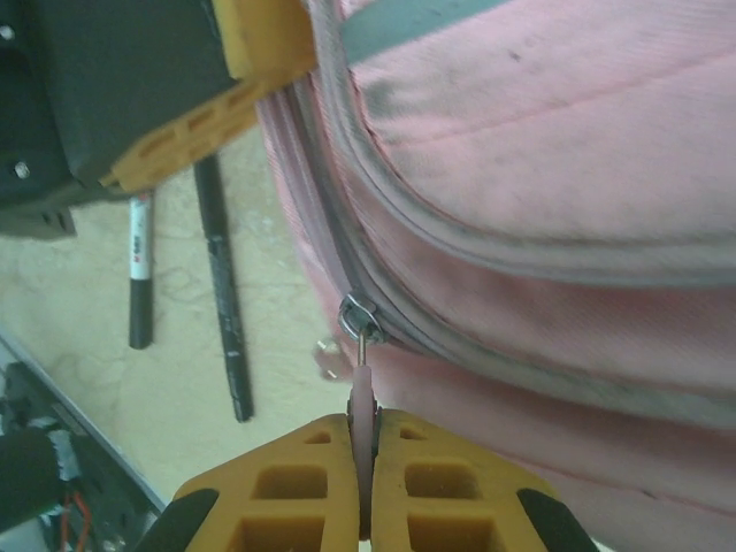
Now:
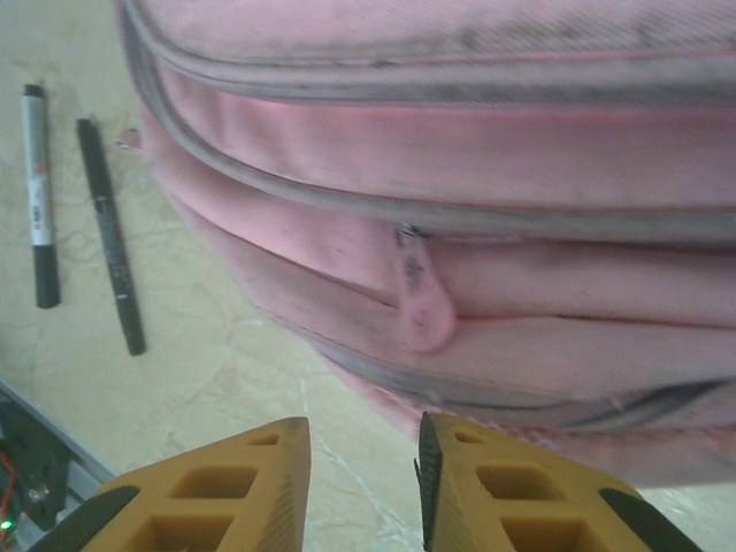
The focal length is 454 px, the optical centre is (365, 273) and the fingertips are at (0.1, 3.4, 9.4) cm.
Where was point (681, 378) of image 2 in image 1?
out of view
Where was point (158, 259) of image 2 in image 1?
[278, 315]
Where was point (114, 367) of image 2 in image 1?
[213, 425]
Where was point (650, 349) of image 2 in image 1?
out of view
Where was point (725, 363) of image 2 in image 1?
out of view
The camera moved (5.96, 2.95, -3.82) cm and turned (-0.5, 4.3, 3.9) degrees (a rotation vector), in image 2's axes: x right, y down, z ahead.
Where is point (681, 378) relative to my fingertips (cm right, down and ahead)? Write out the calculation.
In image 1: out of view, so can't triangulate
Depth ≈ 10.8 cm
Right of the camera = (x − centre x) × depth ÷ focal length = (681 − 365) × 10.8 ÷ 454 = 7.5 cm
Down from the camera = (y − centre y) × depth ÷ focal length = (378 − 273) × 10.8 ÷ 454 = 2.5 cm
From the fingertips = (right, down, depth) − fingertips = (7.5, 2.5, 10.8) − (0.1, 3.4, 9.4) = (7.4, -0.9, 1.4) cm
Would closing now pinch that exact spot? no
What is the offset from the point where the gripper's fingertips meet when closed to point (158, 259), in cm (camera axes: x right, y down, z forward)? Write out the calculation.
In image 1: (278, 315)
Lens distortion: small
Without the rotation = (278, 315) rotated by (0.5, -4.3, -3.9) degrees = (245, 319)
Parallax in x = 245 − 158 = 87 px
Pixels from centre = 245 − 365 = -120 px
Depth = (focal length × move right − pixels from centre × move ahead) ÷ parallax = (454 × 5.96 − (-120) × (-3.82)) ÷ 87 = (2705.84 − 458.4) ÷ 87 = 2247.44 ÷ 87 = 25.8 cm
Right of the camera = (x − centre x) × depth ÷ focal length = (158 − 365) × 25.8 ÷ 454 = -11.8 cm
Down from the camera = (y − centre y) × depth ÷ focal length = (259 − 273) × 25.8 ÷ 454 = -0.8 cm
From the fingertips = (right, down, depth) − fingertips = (-11.8, -0.8, 25.8) − (0.1, 3.4, 9.4) = (-11.9, -4.2, 16.4) cm
Would closing now pinch that exact spot? no
